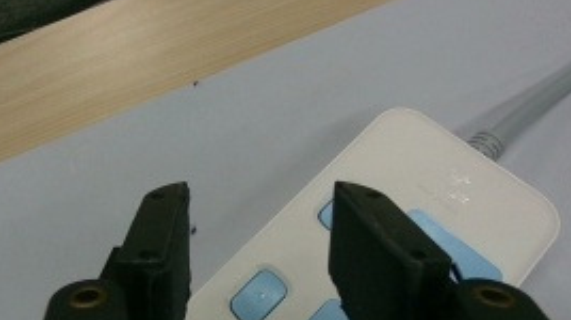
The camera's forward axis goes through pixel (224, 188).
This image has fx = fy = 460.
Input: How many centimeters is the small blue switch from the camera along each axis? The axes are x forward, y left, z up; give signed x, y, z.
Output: (14.6, -1.1, -3.4)
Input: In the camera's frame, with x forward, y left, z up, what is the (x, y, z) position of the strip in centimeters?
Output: (15.5, -7.8, -0.3)
